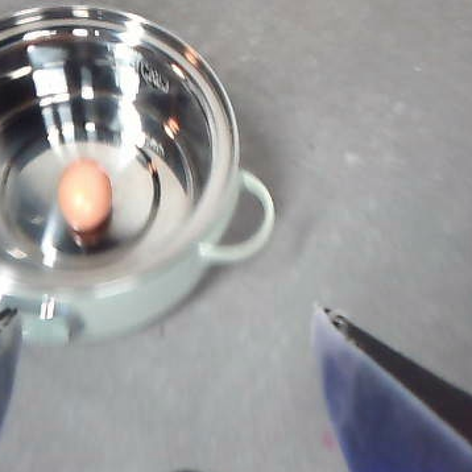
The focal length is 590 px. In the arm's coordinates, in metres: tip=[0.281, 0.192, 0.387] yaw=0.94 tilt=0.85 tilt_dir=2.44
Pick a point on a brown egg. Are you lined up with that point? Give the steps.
Brown egg: at (85, 195)
Where the gripper would land if lowered vertically: (131, 460)
Gap right in the image ≈ -0.047 m
Gap up in the image ≈ 0.178 m
Image right, in the arm's axes = (cos(yaw), sin(yaw)) = (cos(0.94), sin(0.94)) = (0.590, 0.808)
Image up, in the arm's axes = (-sin(yaw), cos(yaw)) = (-0.808, 0.590)
Move = gap right × image right + gap up × image up = -0.047 × (0.590, 0.808) + 0.178 × (-0.808, 0.590) = (-0.172, 0.067) m
New position = tip + move = (0.281, 0.192) + (-0.172, 0.067) = (0.109, 0.259) m
Length of the move = √((-0.172)² + 0.067²) = 0.185 m
Lined up (within 0.02 m)? 0.185 ≥ 0.02, so no
